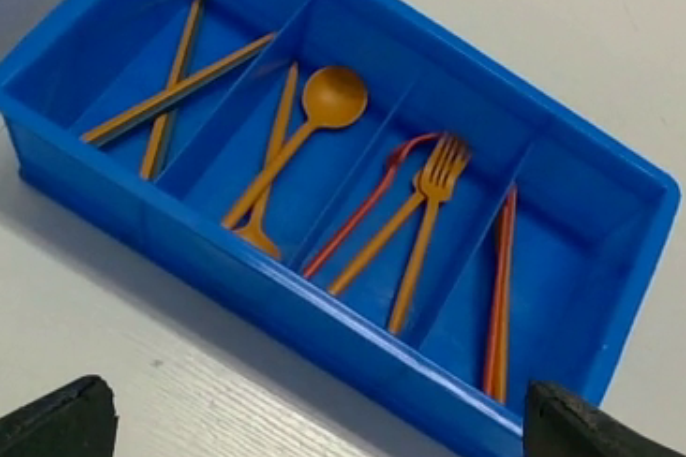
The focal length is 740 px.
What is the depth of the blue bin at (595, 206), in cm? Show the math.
Physical span ≈ 20.9 cm
Edges: (245, 315), (431, 22)
Apparent span = √((431 − 245)² + (315 − 22)²) = 347 px
Depth = focal length × physical span ÷ apparent span = 740 × 20.9 ÷ 347 = 44.6 cm
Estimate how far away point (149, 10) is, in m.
0.46
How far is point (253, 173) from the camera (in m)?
0.47
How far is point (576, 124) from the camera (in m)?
0.44
